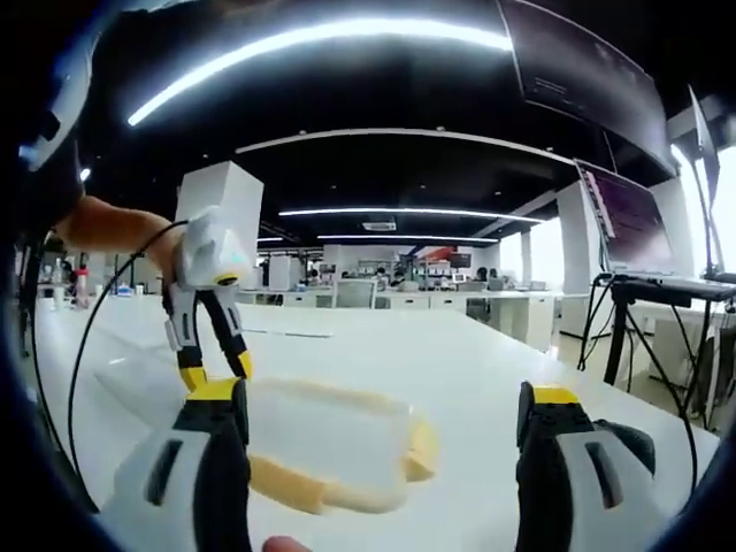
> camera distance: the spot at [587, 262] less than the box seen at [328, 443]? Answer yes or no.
no
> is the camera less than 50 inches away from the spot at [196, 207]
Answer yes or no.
no
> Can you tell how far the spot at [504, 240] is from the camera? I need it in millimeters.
around 5121 millimeters
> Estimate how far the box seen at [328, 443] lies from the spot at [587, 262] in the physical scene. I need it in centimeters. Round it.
around 429 centimeters
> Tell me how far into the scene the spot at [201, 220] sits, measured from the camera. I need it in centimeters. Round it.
around 18 centimeters
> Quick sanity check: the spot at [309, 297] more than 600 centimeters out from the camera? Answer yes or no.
no
